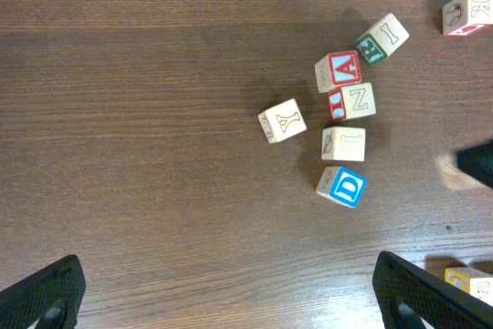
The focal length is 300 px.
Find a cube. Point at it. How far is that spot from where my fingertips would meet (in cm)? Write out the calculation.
Where the fingertips would meet: at (227, 270), depth ~ 9.5 cm
Cube: at (379, 42), depth ~ 27.7 cm
Ahead = object depth - fingertip depth = 27.7 - 9.5 = 18.2 cm
Right of the fingertips ~ 14.1 cm
Down from the fingertips ~ -14.9 cm
Straight-line distance = sqrt(ahead**2 + right**2 + down**2) = sqrt(18.2**2 + 14.1**2 + (-14.9)**2) = 27.4 cm
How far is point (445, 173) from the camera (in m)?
0.32
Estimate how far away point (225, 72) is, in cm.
29.1
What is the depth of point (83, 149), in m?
0.28
